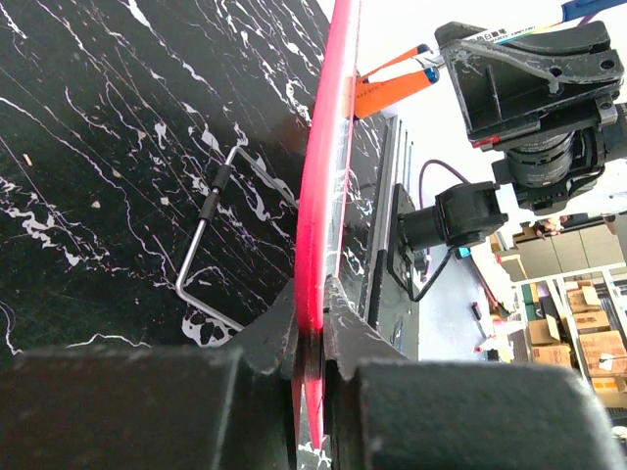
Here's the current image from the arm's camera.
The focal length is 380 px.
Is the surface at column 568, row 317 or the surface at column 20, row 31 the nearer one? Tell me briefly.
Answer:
Going with the surface at column 20, row 31.
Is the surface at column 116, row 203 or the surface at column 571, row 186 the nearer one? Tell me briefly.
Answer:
Going with the surface at column 116, row 203.
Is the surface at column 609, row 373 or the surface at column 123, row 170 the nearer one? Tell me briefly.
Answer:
Going with the surface at column 123, row 170.
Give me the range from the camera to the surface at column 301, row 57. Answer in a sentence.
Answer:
The camera is 506 mm from the surface at column 301, row 57.
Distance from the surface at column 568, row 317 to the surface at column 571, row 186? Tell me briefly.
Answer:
4029 mm or so.
